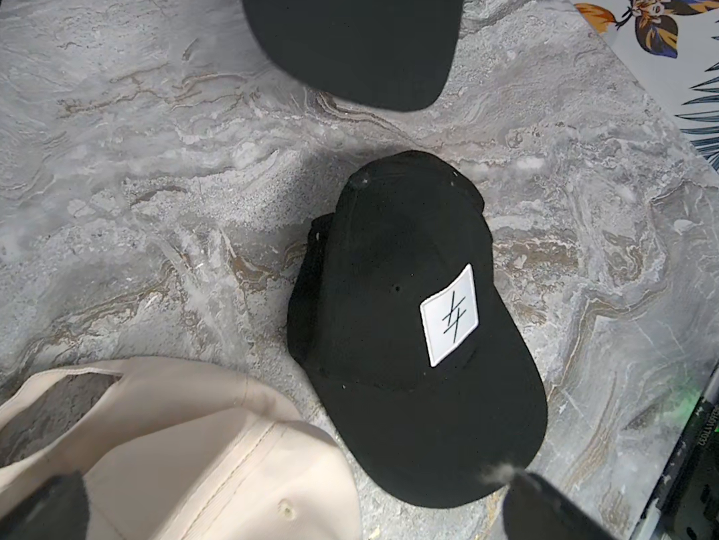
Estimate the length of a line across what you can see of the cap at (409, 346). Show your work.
Real size ~ 21.8 cm
Edges: (353, 174), (460, 504)
Size in the image = sqrt((460 - 353)**2 + (504 - 174)**2) = 347 px
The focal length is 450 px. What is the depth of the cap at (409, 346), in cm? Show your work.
Distance from the camera = focal length * real size / size in the image = 450 * 21.8 / 347 = 28.3 cm
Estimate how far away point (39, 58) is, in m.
0.322
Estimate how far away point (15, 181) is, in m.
0.295
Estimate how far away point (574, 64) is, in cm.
47.8
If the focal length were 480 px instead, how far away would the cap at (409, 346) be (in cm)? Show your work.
Distance from the camera = focal length * real size / size in the image = 480 * 21.8 / 347 = 30.2 cm
